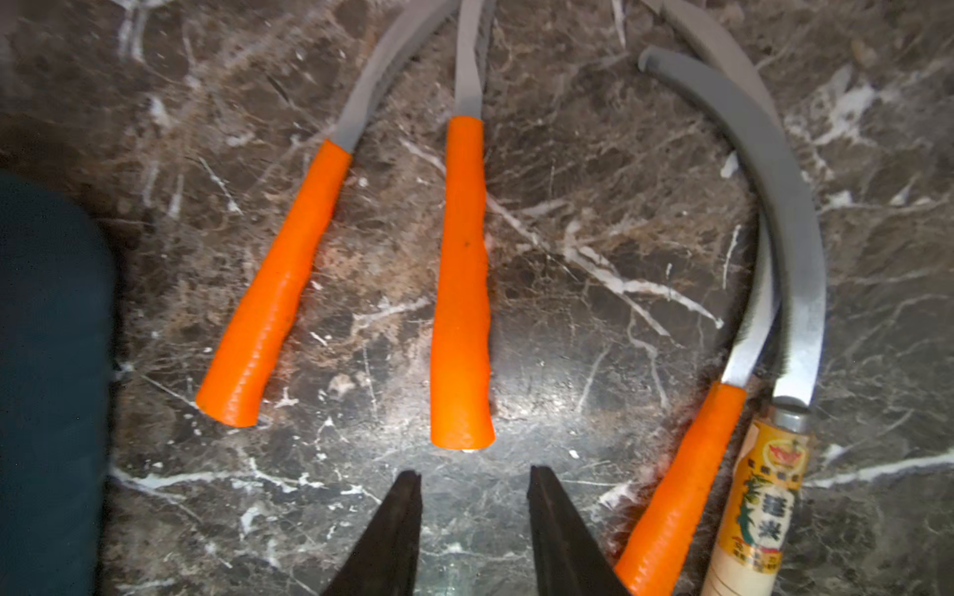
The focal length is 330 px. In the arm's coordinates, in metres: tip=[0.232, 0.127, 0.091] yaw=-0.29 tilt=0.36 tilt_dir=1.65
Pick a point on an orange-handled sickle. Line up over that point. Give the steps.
Orange-handled sickle: pixel (462, 429)
Going straight down, the gripper lands at: (498, 378)
Error right in the image ≈ -0.015 m
Error up in the image ≈ -0.015 m
Image right, in the arm's axes = (cos(yaw), sin(yaw)) = (cos(-0.29), sin(-0.29)) = (0.958, -0.286)
Image up, in the arm's axes = (-sin(yaw), cos(yaw)) = (0.286, 0.958)
Move = error right × image right + error up × image up = -0.015 × (0.958, -0.286) + (-0.015) × (0.286, 0.958) = (-0.019, -0.010) m
Goal = tip + move = (0.232, 0.127) + (-0.019, -0.010) = (0.213, 0.117) m
Length of the move = √((-0.019)² + (-0.010)²) = 0.021 m
Already lined up (within 0.02 m)? 0.021 ≥ 0.02, so no
